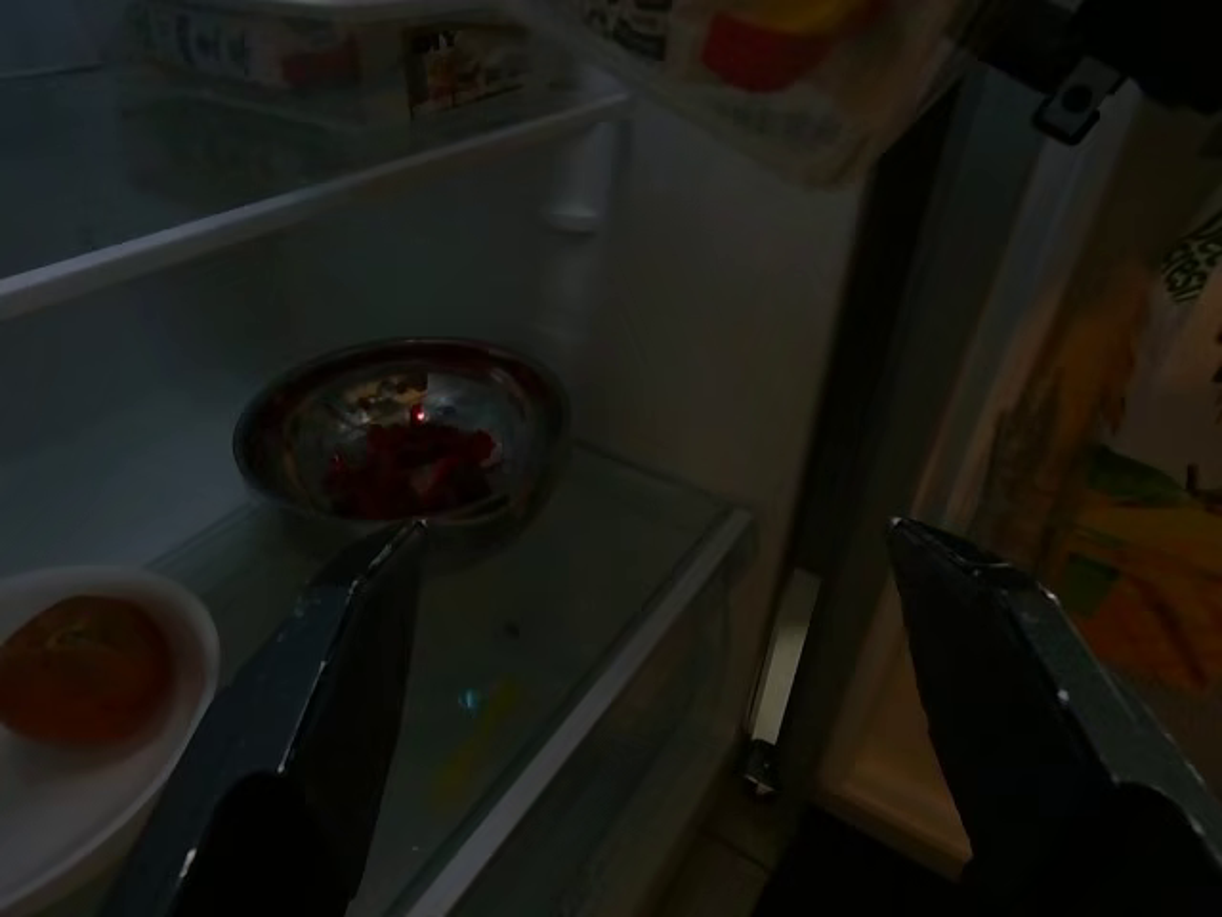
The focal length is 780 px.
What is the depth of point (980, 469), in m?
0.370
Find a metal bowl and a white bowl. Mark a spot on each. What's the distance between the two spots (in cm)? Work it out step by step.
Metal bowl: pixel (472, 386), depth ≈ 47.0 cm
White bowl: pixel (73, 803), depth ≈ 28.5 cm
Offset in the image plane ≈ 20.6 cm
Depth offset = 47.0 − 28.5 = 18.5 cm
Total distance = √(offset in the image plane² + depth offset²) = √(20.6² + 18.5²) = 27.7 cm
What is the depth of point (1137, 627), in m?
0.348
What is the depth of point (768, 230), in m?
0.393
